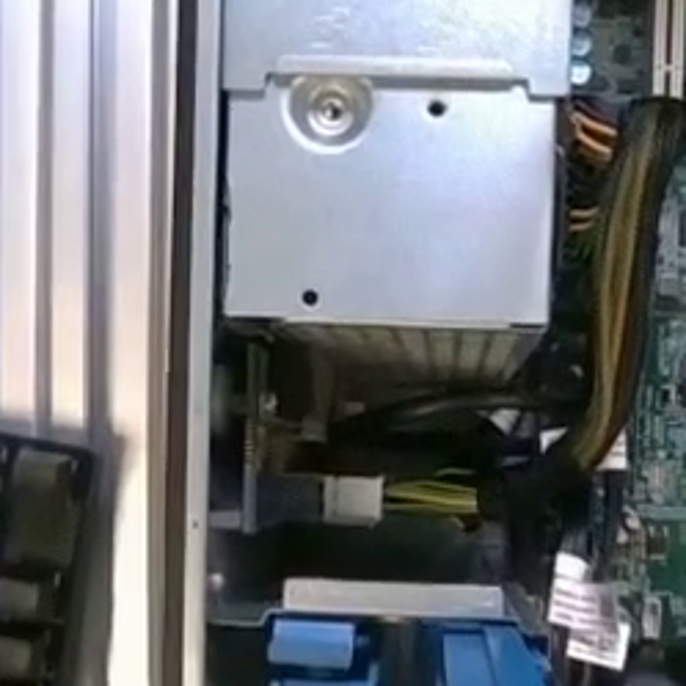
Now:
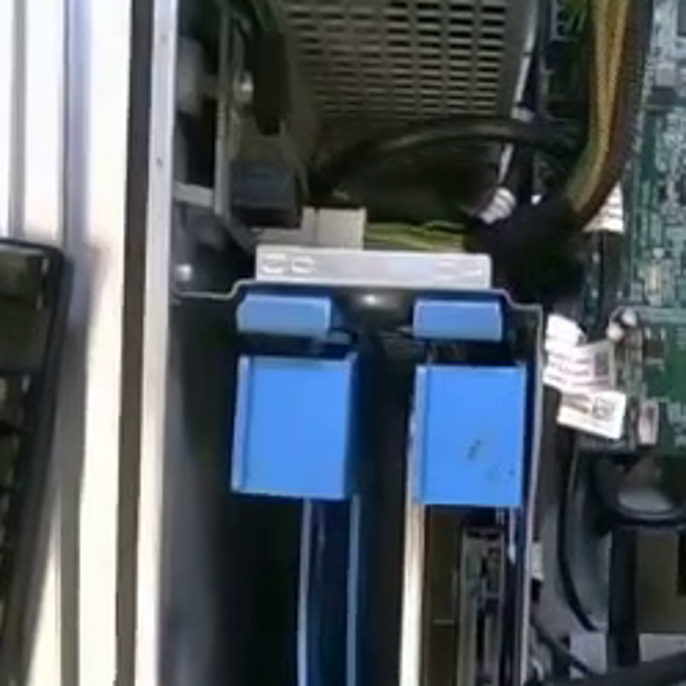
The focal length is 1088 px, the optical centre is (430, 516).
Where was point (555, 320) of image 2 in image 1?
[561, 559]
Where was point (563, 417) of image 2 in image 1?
[571, 650]
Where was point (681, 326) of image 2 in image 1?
[683, 523]
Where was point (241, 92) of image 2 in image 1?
[266, 410]
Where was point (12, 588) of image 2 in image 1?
out of view
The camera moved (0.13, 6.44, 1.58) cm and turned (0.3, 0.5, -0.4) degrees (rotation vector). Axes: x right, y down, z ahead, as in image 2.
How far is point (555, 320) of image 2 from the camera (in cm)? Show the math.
Match in image 1: (561, 559)
Lens distortion: small
With the camera's turn undone = (561, 559) rotated by (-0.3, -0.5, 0.4) degrees = (551, 566)
Disparity in y = 566 - 320 = 246 px
Pixels from centre = 566 - 516 = 50 px
Depth = (focal length * move down - pixels from centre * move ahead) / disparity = (1088 * 6.44 - 50 * 1.58) / 246 = (7006.72 - 79) / 246 = 6927.72 / 246 = 28.2 cm
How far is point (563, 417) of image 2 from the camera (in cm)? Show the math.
Match in image 1: (571, 650)
Lens distortion: small
With the camera's turn undone = (571, 650) rotated by (-0.3, -0.5, 0.4) degrees = (560, 657)
Disparity in y = 657 - 417 = 240 px
Pixels from centre = 657 - 516 = 141 px
Depth = (focal length * move down - pixels from centre * move ahead) / disparity = (1088 * 6.44 - 141 * 1.58) / 240 = (7006.72 - 222.78) / 240 = 6783.94 / 240 = 28.3 cm
